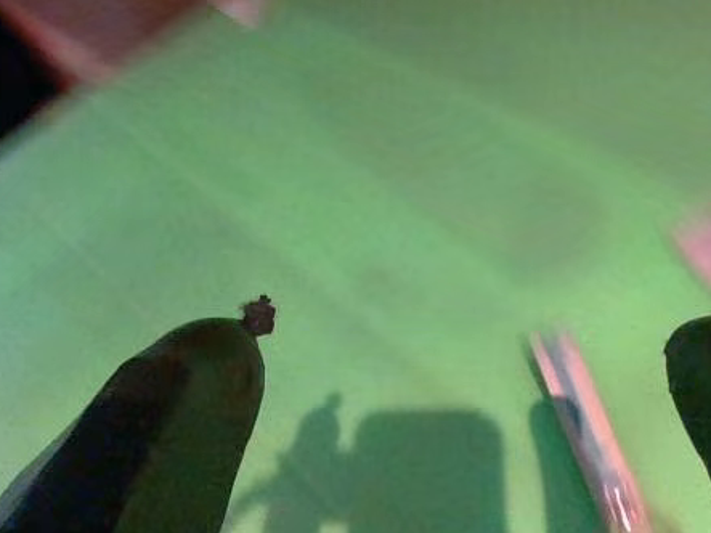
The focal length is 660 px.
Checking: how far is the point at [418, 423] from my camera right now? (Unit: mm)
238 millimeters.
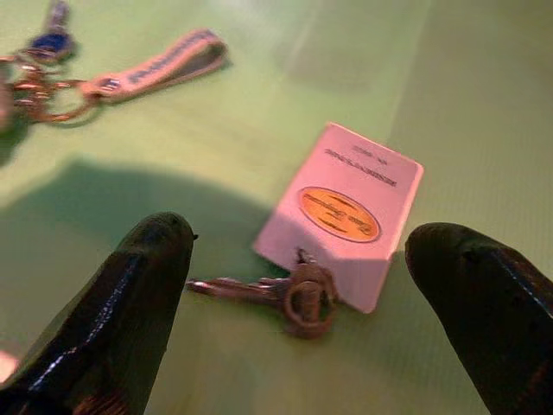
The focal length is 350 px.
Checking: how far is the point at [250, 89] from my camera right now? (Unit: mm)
178 millimeters.
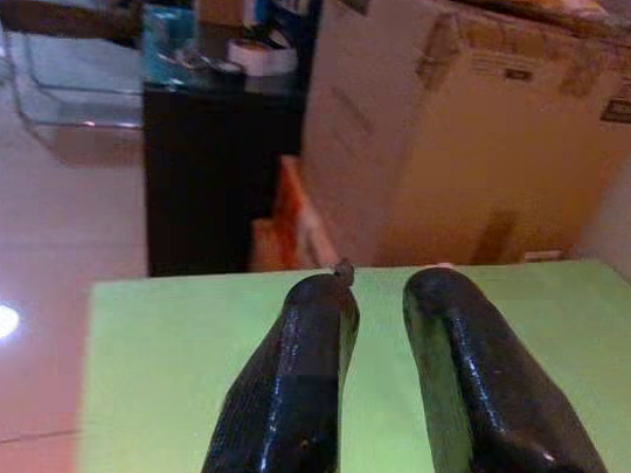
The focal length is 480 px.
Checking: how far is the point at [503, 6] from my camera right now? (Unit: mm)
504 millimeters.
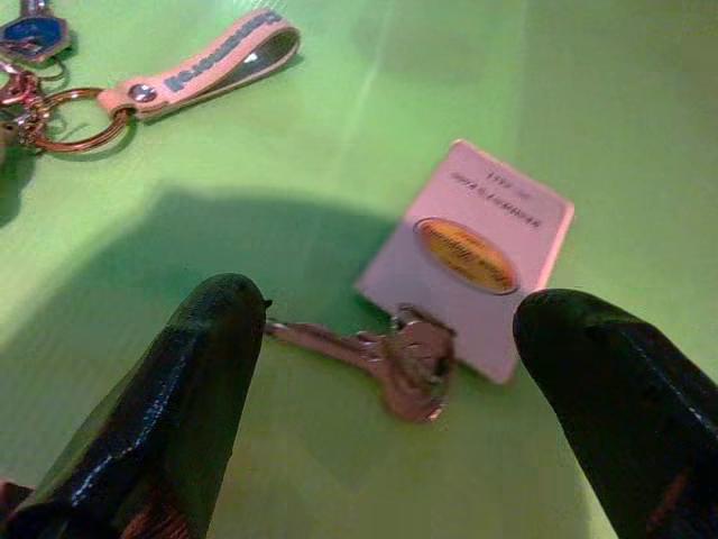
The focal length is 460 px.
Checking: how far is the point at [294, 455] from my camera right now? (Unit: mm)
107 millimeters.
